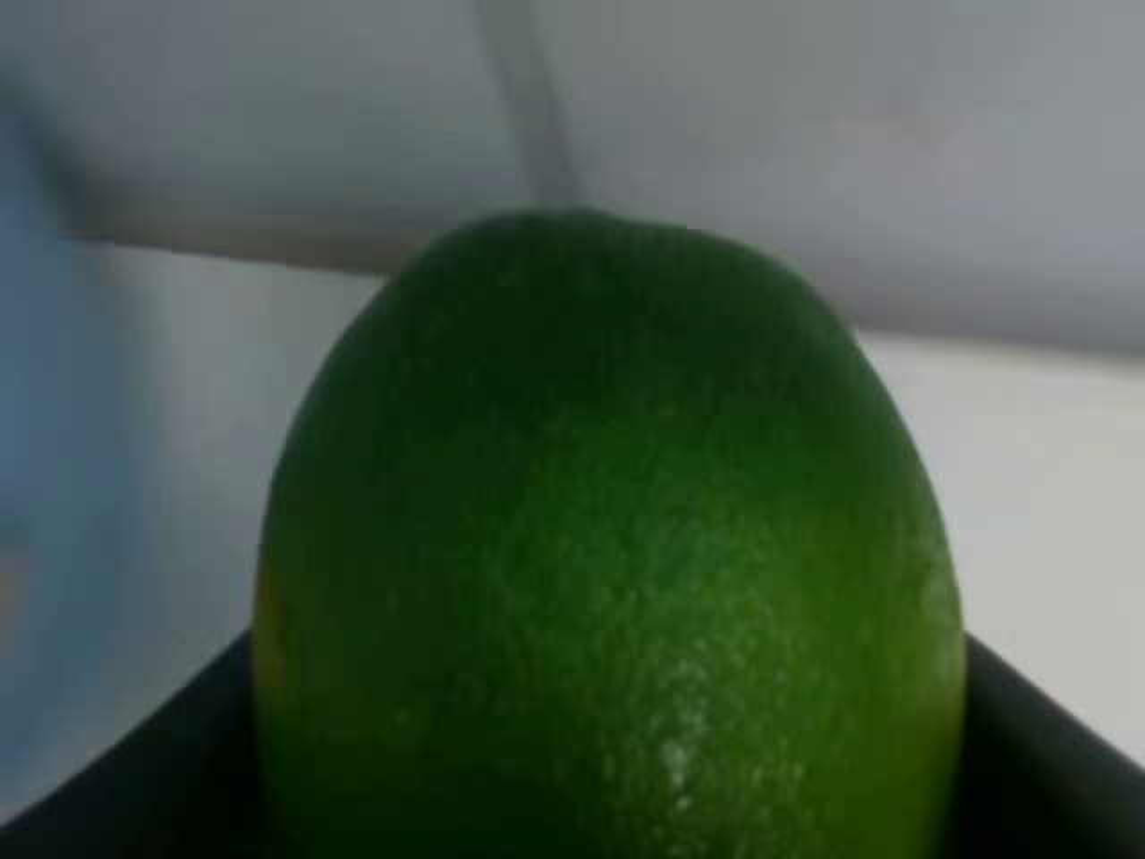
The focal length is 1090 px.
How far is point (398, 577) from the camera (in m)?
0.076
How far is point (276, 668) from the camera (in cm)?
8.4
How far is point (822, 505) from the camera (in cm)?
8.0
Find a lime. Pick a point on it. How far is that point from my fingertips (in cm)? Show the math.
Where the fingertips would meet: at (598, 702), depth ≈ 12.0 cm
Lime: at (609, 557), depth ≈ 7.4 cm
Forward = object depth − fingertip depth = 7.4 − 12.0 = -4.6 cm
Right of the fingertips ≈ 0.0 cm
Down from the fingertips ≈ -2.1 cm
Total distance = √(forward² + right² + down²) = √((-4.6)² + 0.0² + (-2.1)²) = 5.1 cm
